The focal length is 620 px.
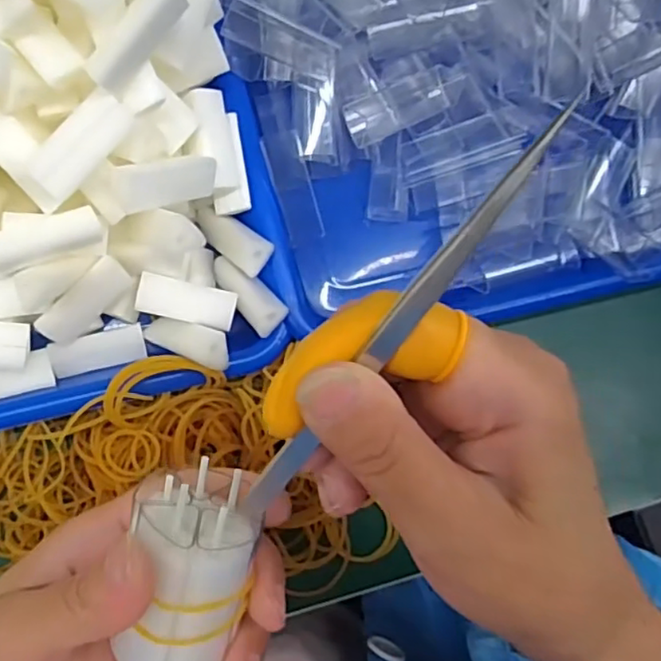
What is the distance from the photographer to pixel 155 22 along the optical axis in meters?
0.22

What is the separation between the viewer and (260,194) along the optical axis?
0.29 m

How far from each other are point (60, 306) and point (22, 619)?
13.2 cm

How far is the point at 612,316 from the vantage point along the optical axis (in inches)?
15.08

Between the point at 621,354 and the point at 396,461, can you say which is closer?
the point at 396,461

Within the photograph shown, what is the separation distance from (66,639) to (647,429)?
34.0 centimetres

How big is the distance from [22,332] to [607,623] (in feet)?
0.74

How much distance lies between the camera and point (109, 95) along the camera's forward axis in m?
0.23

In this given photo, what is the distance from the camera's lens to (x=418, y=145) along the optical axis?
1.059 feet

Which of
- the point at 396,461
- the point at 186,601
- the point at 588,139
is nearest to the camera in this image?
the point at 396,461

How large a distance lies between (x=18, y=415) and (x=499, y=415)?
20.5 cm

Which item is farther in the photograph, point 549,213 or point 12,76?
point 549,213

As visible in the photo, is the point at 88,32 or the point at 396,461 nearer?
the point at 396,461

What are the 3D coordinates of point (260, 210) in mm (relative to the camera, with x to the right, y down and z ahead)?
(-36, -58, 293)

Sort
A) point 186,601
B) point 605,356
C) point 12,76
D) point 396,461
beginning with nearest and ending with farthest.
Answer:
point 396,461 < point 186,601 < point 12,76 < point 605,356

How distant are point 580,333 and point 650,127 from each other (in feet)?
0.37

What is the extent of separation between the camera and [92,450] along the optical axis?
266 mm

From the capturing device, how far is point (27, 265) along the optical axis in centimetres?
23.0

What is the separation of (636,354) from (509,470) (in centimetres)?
25.0

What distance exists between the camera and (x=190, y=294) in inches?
10.88

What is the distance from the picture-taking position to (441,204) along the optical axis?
337mm

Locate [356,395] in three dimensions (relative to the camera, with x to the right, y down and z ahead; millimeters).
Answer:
(4, 15, 154)

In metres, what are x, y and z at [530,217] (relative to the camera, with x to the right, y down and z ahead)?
(0.097, -0.060, 0.347)
